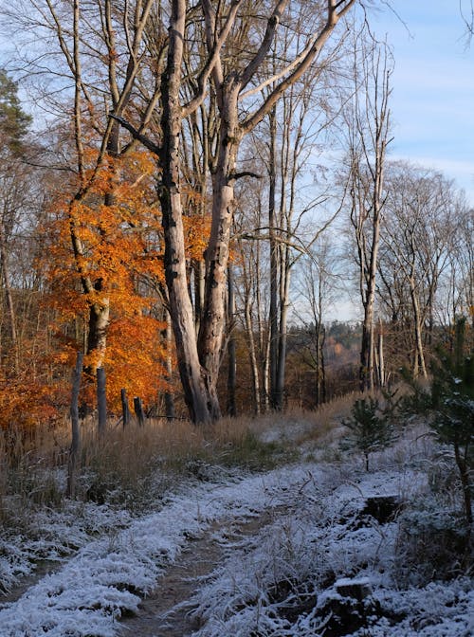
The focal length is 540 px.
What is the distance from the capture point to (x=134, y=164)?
17.0 meters

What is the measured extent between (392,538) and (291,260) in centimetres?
1831

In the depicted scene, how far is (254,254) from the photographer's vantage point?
1153 inches

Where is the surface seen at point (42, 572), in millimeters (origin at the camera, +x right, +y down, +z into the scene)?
(-1418, 1846, 3959)

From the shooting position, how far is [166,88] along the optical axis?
9891mm

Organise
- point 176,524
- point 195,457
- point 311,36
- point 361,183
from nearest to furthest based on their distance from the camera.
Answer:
point 176,524
point 195,457
point 311,36
point 361,183

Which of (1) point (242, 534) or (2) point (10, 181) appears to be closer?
(1) point (242, 534)

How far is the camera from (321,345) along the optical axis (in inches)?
1581

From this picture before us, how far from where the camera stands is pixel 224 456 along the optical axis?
27.6 ft

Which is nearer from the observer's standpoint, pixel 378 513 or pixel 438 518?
pixel 438 518

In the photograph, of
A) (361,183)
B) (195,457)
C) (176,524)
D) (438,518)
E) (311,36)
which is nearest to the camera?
(438,518)

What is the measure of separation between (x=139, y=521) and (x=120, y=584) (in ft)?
4.63

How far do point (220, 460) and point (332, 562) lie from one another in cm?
522

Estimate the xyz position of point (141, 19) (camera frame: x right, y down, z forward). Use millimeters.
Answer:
(-2744, -8615, 15664)

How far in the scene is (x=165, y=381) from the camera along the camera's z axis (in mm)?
18047

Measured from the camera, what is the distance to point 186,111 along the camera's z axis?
34.0 ft

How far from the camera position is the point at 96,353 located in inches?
611

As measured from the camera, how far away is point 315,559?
3213mm

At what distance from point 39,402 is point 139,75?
11221 mm

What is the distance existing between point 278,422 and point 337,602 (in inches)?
441

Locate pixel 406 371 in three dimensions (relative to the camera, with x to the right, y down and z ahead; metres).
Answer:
(1.73, 0.54, 5.57)

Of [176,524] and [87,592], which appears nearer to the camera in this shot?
[87,592]

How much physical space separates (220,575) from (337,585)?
135 cm
